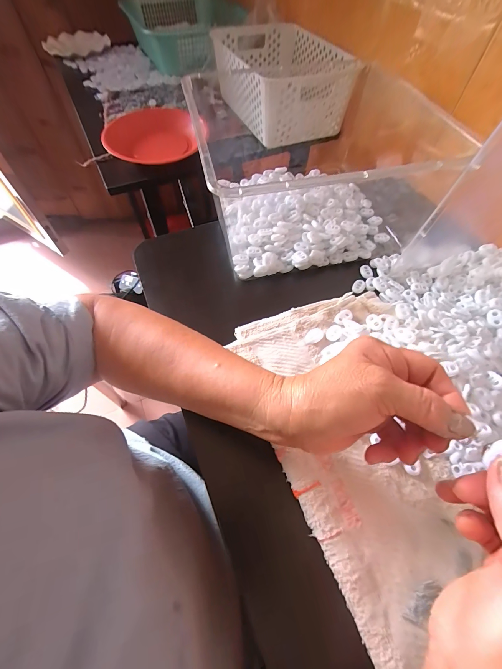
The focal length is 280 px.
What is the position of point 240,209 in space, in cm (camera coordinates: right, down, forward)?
(-1.6, -19.0, 43.1)

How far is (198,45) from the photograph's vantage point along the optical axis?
2.244 feet

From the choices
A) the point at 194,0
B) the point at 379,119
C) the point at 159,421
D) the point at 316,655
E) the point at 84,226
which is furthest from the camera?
the point at 84,226

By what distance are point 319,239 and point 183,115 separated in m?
0.424

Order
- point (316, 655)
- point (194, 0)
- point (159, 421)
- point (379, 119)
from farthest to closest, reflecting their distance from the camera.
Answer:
point (194, 0) > point (379, 119) > point (159, 421) > point (316, 655)

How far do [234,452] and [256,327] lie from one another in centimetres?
21.5

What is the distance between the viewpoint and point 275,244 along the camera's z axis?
39.6cm

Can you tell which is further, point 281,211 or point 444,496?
point 281,211

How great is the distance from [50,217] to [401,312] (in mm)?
1735

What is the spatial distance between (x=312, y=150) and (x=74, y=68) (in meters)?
0.673

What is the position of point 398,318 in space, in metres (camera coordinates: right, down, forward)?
(0.172, -0.018, 0.331)

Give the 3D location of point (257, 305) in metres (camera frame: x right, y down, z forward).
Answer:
(0.010, -0.043, 0.417)

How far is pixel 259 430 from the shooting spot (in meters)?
0.215

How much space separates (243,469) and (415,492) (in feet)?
0.820

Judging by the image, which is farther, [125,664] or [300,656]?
[300,656]

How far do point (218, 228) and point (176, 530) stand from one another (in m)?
0.389

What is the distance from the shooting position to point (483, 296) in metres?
0.348

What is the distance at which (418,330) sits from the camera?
0.320 m

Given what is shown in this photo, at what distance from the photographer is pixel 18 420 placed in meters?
0.191

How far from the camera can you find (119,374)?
26.7 centimetres

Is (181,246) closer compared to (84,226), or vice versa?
(181,246)

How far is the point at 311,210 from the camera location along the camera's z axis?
431mm

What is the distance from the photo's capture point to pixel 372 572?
22.0 cm
